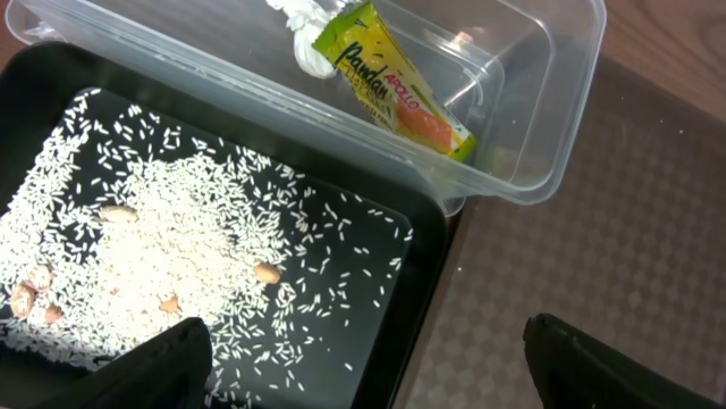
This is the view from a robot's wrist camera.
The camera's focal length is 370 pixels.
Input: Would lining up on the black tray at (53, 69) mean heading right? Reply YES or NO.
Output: NO
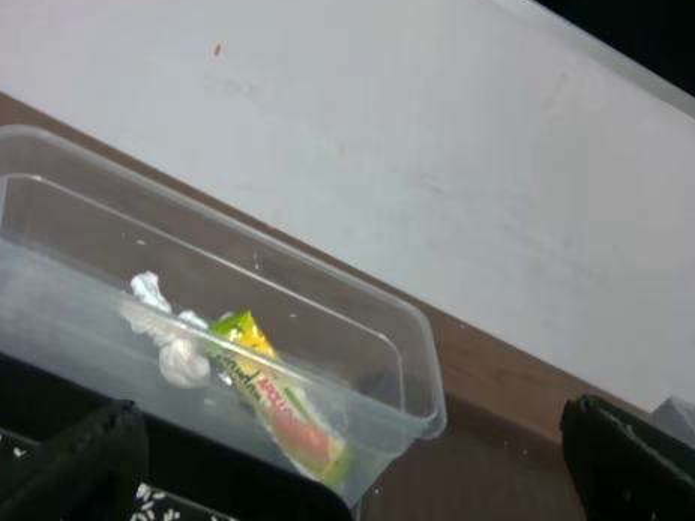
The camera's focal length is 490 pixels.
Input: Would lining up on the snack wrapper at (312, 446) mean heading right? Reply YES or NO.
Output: NO
